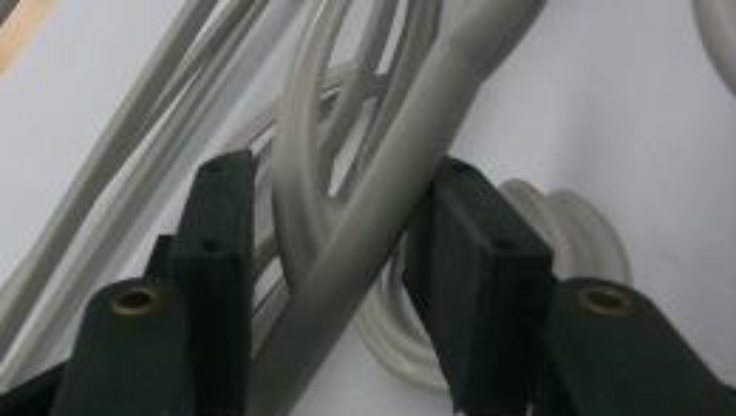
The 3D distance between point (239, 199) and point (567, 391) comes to 49 mm.
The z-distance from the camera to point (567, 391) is 68 mm.
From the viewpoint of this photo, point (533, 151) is 215 mm away.
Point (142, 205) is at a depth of 266 mm.
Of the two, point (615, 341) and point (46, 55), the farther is point (46, 55).
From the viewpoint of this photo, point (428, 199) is 97 mm away.
